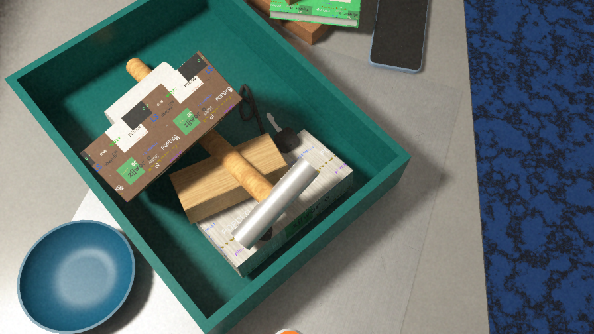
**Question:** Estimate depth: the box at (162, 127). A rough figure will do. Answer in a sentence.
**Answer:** I'd estimate 541 mm.

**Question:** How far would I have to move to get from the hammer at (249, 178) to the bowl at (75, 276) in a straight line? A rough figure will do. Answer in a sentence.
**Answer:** That's roughly 239 mm.

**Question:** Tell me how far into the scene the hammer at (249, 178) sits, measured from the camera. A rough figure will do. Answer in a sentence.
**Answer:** It's about 566 mm away.

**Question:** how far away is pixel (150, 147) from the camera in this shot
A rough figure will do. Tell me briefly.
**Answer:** Approximately 538 mm.

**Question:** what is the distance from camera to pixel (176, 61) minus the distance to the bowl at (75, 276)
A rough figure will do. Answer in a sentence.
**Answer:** The gap is 134 mm.

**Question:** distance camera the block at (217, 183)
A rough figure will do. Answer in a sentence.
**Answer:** That's 579 mm.

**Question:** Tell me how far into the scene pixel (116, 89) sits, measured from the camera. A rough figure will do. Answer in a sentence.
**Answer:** The camera is 718 mm from pixel (116, 89).

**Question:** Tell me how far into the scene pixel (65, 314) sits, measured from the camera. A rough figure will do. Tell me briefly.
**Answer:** Around 584 mm.

